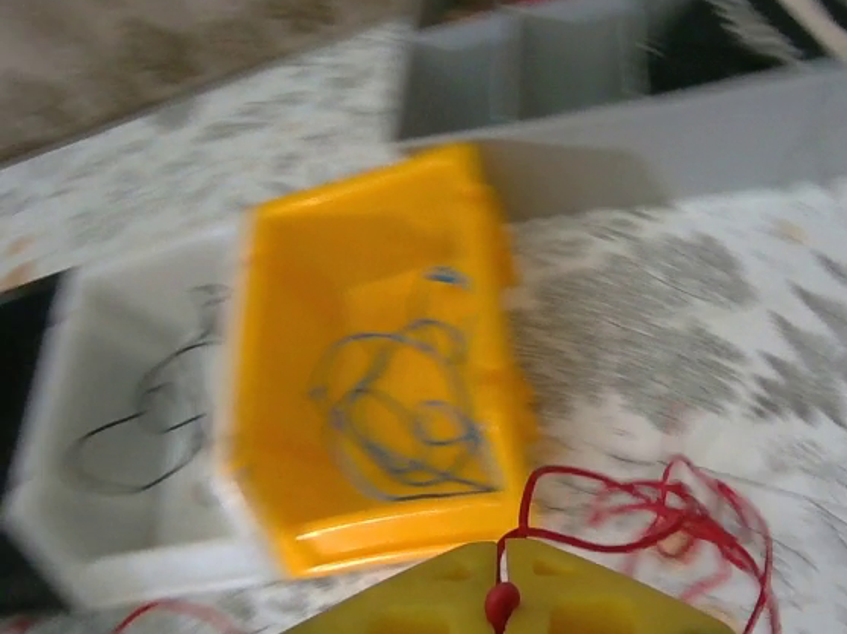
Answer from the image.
Suppose two grippers wait at opposite side edges of the image. Which one, right or left, has the longer reach to the grey compartment organizer located at (x=572, y=139)?
Answer: Left.
Someone sees this photo reflected in a mirror. Which half, left or right, should they look at to find the part of the grey compartment organizer located at (x=572, y=139)?
Answer: Left.
